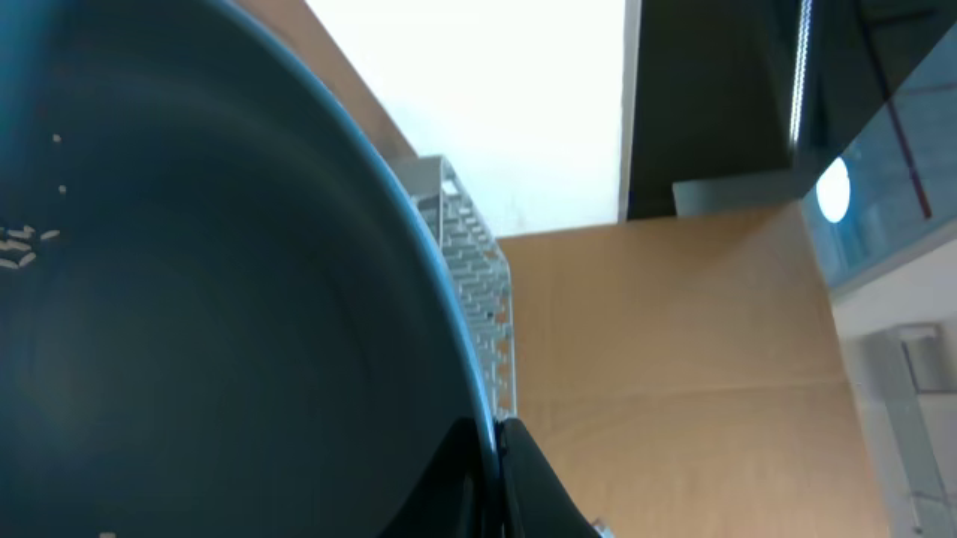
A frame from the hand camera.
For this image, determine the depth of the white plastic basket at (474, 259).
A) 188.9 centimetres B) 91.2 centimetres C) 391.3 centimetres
B) 91.2 centimetres
